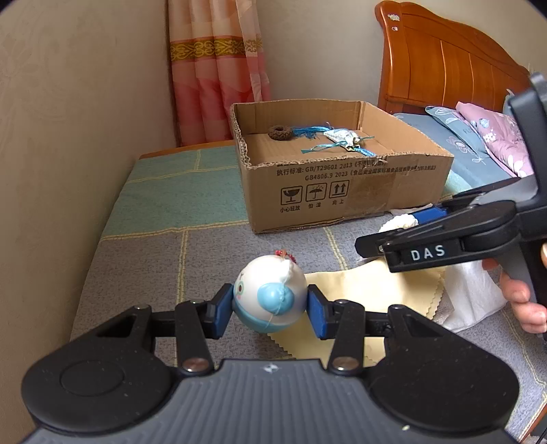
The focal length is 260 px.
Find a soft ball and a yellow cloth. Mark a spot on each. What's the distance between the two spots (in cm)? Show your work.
Soft ball: pixel (270, 289), depth ≈ 12.1 cm
Yellow cloth: pixel (369, 284), depth ≈ 19.0 cm
Gap across the image ≈ 8.0 cm
Depth gap = 19.0 - 12.1 = 6.9 cm
Straight-line distance = √(gap across the image² + depth gap²) = √(8.0² + 6.9²) = 10.6 cm
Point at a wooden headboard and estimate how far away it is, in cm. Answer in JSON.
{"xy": [437, 60], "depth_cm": 86.8}
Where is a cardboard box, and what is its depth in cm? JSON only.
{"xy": [291, 188], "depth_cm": 22.3}
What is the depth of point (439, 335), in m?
0.068
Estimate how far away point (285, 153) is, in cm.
35.8
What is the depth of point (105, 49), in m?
0.249
